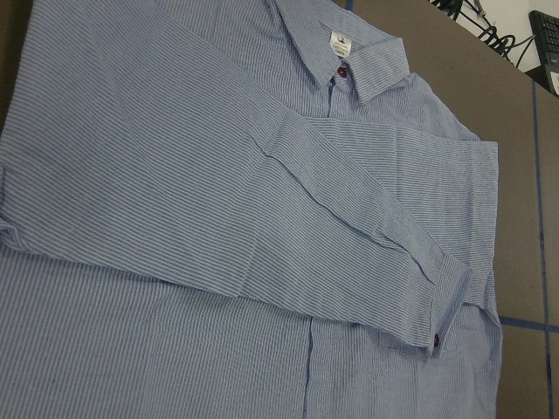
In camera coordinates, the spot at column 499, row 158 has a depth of 57.5 cm.
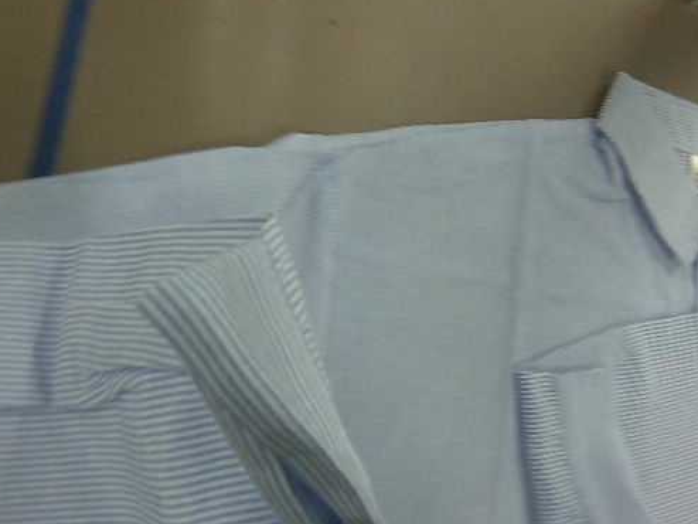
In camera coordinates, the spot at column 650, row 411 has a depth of 38.6 cm.
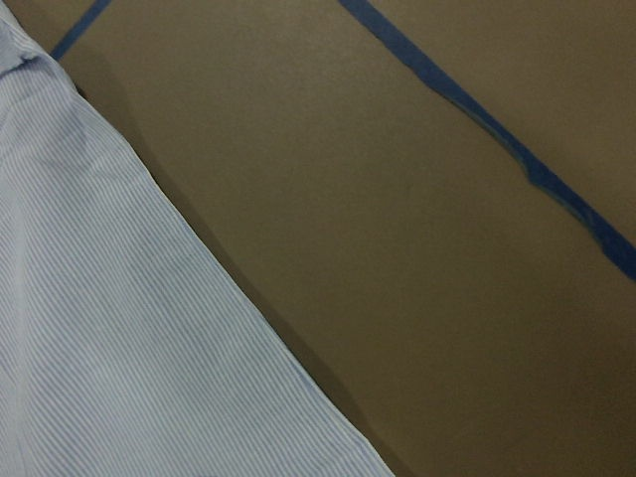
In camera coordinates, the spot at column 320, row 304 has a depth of 21.9 cm.
